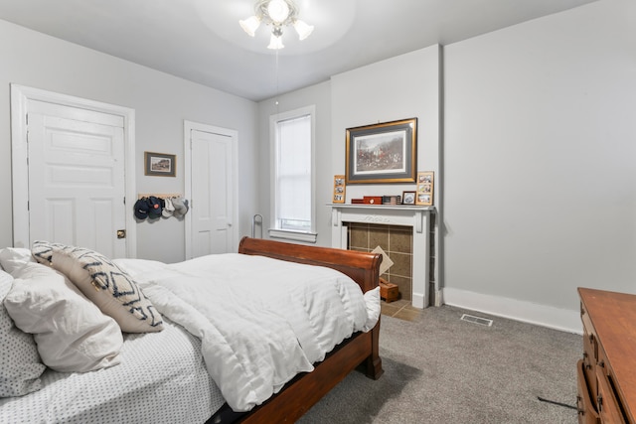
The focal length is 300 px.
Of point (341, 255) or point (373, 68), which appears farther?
point (373, 68)

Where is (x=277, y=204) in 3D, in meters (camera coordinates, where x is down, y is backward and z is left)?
(-0.12, -4.70, 0.63)

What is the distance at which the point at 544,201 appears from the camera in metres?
2.66

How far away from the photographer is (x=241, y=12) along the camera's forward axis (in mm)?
2463

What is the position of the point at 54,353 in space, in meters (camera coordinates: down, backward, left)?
(0.42, -0.89, 0.78)

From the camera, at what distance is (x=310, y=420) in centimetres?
156

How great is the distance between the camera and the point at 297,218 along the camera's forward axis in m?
4.46

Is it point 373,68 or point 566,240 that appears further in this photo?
point 373,68

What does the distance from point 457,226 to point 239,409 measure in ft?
9.00

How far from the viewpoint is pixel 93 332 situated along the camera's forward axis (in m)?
0.96

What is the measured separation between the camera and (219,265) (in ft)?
6.66

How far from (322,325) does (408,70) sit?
114 inches

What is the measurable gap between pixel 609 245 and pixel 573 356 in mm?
951

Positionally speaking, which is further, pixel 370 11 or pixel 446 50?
pixel 446 50

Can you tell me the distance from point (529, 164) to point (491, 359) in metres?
1.72

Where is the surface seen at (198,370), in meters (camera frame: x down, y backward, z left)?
(0.55, -1.04, 0.41)

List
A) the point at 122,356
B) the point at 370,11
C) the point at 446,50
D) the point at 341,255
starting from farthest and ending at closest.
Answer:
the point at 446,50 > the point at 370,11 > the point at 341,255 > the point at 122,356

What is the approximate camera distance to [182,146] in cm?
393

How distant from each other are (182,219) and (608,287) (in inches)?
173

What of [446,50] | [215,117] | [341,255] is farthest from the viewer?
[215,117]

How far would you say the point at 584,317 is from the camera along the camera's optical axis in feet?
4.21

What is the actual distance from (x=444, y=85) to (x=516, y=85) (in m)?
0.65

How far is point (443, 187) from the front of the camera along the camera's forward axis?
318 centimetres
